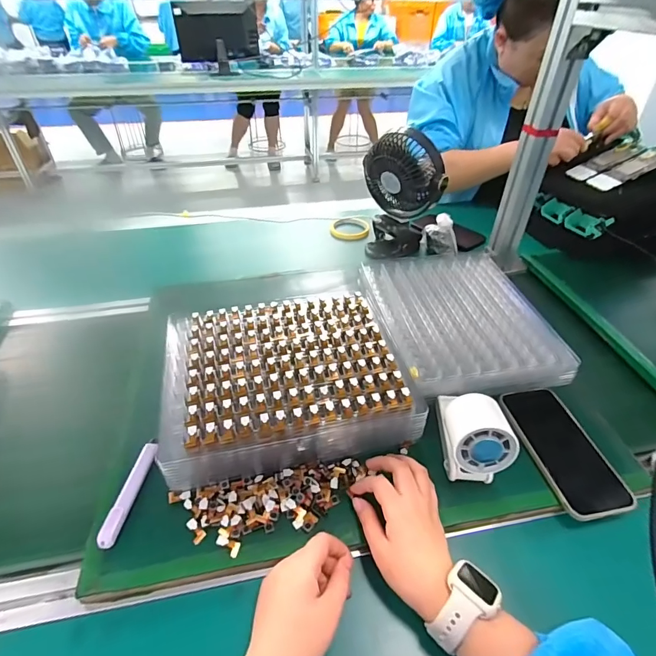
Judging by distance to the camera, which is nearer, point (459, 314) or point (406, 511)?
point (406, 511)

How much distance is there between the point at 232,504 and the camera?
1.344ft

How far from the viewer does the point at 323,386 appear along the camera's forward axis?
0.459 meters

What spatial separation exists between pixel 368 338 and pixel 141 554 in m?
0.336

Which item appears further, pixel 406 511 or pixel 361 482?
pixel 361 482

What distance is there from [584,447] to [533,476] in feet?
0.264

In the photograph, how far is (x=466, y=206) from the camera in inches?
38.00

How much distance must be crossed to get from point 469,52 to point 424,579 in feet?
3.679

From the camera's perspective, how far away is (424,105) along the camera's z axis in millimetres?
1010

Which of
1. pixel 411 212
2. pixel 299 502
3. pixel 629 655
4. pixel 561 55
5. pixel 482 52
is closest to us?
pixel 629 655

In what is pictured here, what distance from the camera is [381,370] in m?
0.473

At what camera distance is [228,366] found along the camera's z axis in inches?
18.88

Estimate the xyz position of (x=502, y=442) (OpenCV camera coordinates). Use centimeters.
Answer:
(17.2, 11.3, 39.3)

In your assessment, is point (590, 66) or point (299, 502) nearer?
point (299, 502)

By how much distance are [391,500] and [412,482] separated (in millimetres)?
31

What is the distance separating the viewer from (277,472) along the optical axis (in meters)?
0.439

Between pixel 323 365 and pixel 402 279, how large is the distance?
0.866ft

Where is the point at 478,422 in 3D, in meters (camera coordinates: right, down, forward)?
(0.157, 0.098, 0.418)

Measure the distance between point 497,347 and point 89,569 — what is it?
535 millimetres

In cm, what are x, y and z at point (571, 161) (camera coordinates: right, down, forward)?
(55.6, -38.1, 91.7)

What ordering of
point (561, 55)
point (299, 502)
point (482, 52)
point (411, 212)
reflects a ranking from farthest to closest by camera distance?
point (482, 52) → point (411, 212) → point (561, 55) → point (299, 502)

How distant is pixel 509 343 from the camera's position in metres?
0.566

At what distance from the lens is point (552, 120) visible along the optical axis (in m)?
0.621
